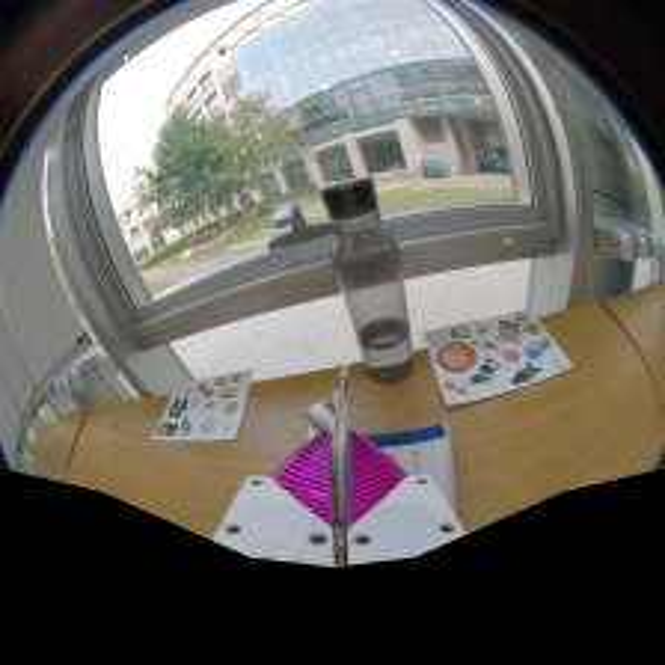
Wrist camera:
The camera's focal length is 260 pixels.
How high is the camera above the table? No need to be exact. The lens's height over the table is 27 cm.
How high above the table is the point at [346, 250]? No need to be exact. Measured up from the table, the point at [346, 250] is at 19 cm.
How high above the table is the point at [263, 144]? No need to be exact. Relative to the table, the height of the point at [263, 144] is 35 cm.
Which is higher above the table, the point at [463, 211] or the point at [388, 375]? Of the point at [463, 211] and the point at [388, 375], the point at [463, 211] is higher.
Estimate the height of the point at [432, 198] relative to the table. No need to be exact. Measured up from the table, the point at [432, 198] is at 19 cm.
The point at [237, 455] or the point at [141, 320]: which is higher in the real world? Of the point at [237, 455] and the point at [141, 320], the point at [141, 320] is higher.
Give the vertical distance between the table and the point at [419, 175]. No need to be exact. Relative to the table, the height of the point at [419, 175] is 23 cm.
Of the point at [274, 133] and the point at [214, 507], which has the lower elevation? The one that's lower is the point at [214, 507].
